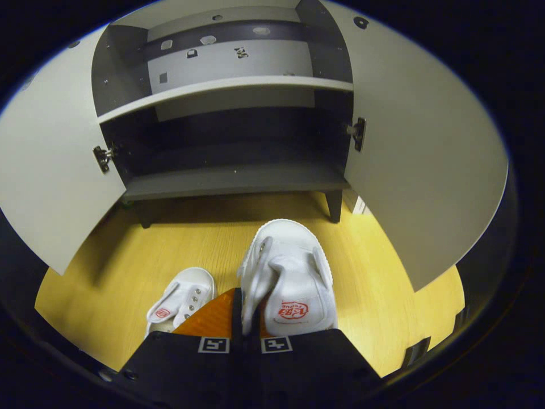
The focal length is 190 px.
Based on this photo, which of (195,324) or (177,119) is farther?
(177,119)

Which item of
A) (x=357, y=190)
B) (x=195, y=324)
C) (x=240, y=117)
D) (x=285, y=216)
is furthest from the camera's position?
(x=240, y=117)

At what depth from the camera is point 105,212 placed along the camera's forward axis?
0.222 metres

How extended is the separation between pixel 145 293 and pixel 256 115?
1.936ft

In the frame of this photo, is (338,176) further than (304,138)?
No

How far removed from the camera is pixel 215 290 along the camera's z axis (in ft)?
0.811

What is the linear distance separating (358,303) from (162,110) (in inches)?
29.28

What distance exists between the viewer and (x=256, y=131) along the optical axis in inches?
20.45

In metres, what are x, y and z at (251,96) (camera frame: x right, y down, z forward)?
(-0.048, -0.369, 0.450)

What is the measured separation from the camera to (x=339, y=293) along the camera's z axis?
0.855 feet

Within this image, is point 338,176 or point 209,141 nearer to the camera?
point 338,176

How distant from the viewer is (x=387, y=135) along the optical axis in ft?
0.575

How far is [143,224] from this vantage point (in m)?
0.356

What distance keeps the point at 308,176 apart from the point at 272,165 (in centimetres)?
8.1

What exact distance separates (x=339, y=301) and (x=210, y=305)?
239 mm

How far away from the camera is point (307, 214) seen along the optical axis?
425mm

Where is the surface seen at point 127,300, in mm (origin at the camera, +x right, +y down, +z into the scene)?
(-258, 205, 204)

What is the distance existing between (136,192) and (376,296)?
51.5 centimetres

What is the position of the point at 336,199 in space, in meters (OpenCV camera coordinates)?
(0.134, -0.013, 0.362)

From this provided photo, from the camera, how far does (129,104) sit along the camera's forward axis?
182 millimetres

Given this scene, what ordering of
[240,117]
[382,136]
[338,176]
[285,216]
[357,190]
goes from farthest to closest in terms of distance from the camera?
[240,117], [285,216], [338,176], [357,190], [382,136]

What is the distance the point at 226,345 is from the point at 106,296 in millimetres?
359

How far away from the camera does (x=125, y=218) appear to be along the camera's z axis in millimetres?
385
